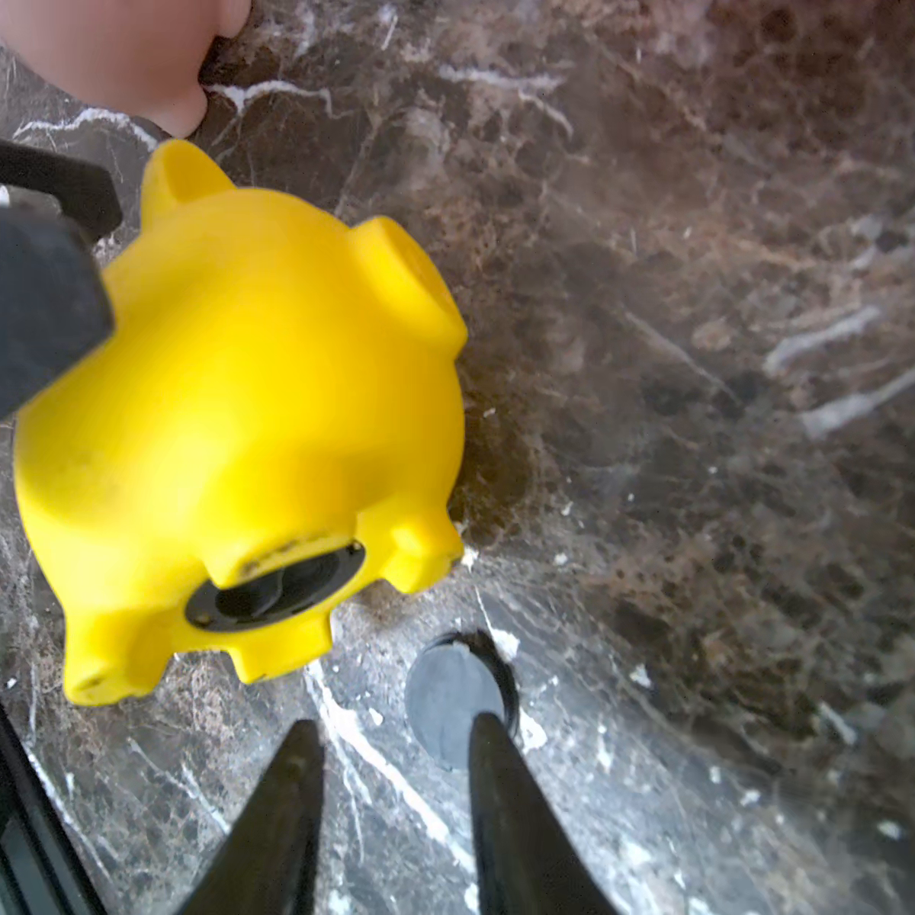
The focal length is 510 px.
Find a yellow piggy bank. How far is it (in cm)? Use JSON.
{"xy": [237, 459], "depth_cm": 8.6}
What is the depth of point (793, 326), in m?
0.126
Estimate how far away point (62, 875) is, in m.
0.247
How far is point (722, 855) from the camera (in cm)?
12.2
